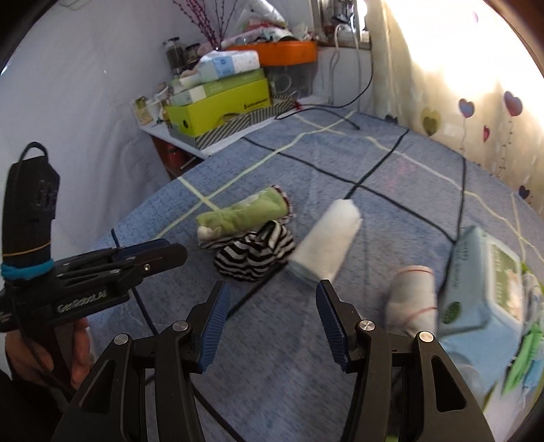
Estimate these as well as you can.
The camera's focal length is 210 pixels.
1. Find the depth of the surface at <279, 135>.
0.399 metres
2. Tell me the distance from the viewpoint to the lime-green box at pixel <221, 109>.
0.457 metres
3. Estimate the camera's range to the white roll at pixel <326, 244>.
0.203 metres
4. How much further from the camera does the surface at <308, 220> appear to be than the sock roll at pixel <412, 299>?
0.119 metres
